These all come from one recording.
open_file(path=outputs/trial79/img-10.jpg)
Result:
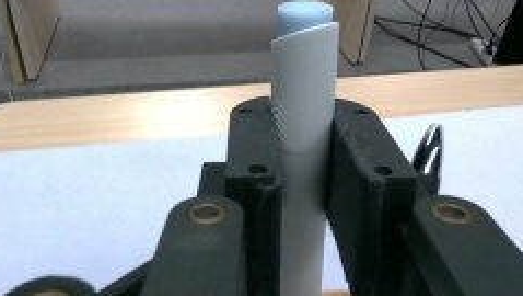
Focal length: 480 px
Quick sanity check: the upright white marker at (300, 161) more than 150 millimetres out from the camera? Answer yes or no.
no
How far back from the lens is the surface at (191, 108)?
414 millimetres
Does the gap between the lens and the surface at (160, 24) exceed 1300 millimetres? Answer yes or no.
yes
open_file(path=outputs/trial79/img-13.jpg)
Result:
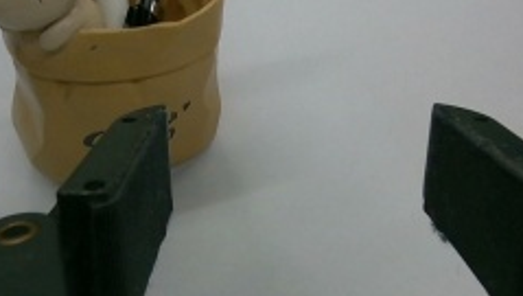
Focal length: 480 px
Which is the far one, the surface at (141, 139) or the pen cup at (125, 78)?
the pen cup at (125, 78)
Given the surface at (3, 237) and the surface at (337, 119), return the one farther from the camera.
the surface at (337, 119)
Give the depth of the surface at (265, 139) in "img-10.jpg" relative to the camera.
92 millimetres
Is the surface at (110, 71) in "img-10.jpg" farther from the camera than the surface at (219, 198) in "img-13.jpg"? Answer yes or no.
yes
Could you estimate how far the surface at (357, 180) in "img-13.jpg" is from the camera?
212 millimetres
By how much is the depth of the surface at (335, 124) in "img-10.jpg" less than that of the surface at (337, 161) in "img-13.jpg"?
119 millimetres
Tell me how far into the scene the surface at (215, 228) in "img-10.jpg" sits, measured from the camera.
70 millimetres
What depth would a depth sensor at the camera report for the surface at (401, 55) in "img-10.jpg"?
1936 millimetres
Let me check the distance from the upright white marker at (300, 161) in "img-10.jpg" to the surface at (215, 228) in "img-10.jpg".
34 millimetres
